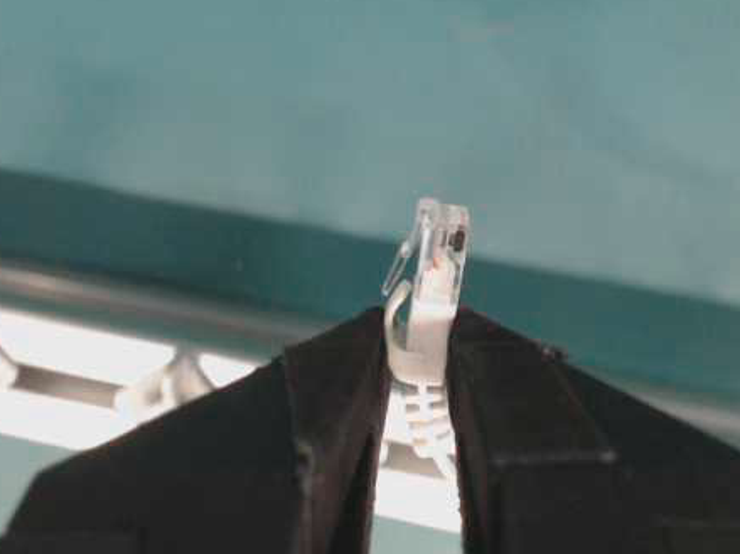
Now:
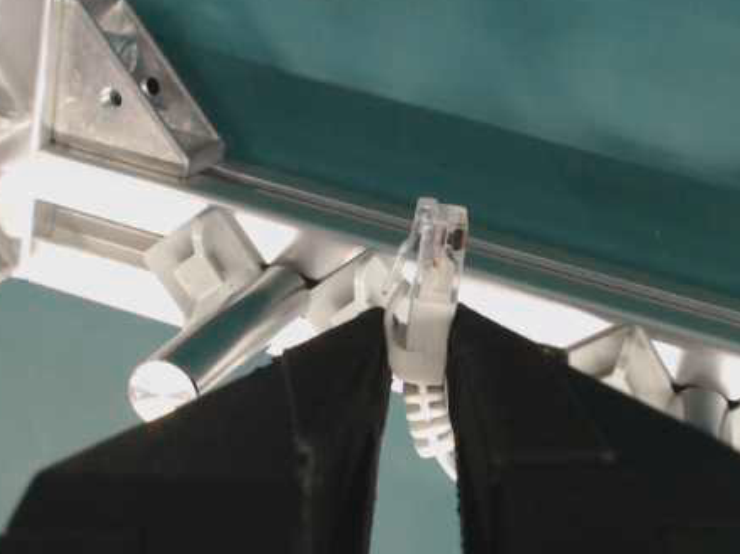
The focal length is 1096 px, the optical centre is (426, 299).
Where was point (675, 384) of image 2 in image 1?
hidden
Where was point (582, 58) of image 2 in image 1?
[147, 114]
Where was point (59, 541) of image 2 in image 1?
on the gripper
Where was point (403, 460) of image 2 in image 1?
hidden
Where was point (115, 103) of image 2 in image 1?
out of view
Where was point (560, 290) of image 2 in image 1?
[125, 325]
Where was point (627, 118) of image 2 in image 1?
[194, 164]
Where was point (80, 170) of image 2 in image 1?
out of view
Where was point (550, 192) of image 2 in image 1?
[142, 234]
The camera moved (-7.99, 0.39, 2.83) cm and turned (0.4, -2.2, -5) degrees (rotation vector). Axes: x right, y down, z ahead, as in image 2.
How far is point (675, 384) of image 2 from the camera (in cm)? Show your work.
Match in image 1: hidden, so can't triangulate
Depth by eye ≈ 20.1 cm
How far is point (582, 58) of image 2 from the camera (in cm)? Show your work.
Match in image 1: (147, 114)
Lens distortion: small
Corrected for the turn = (147, 114) rotated by (-0.4, 2.2, 5) degrees = (208, 102)
Parallax in x = 208 - 582 = -374 px
Pixels from centre = 208 - 426 = -218 px
Depth = (focal length * move right - pixels from centre * move ahead) / parallax = (1096 * (-7.99) - (-218) * 2.83) / (-374) = (-8757.04 - (-616.94)) / (-374) = -8140.1 / (-374) = 21.8 cm
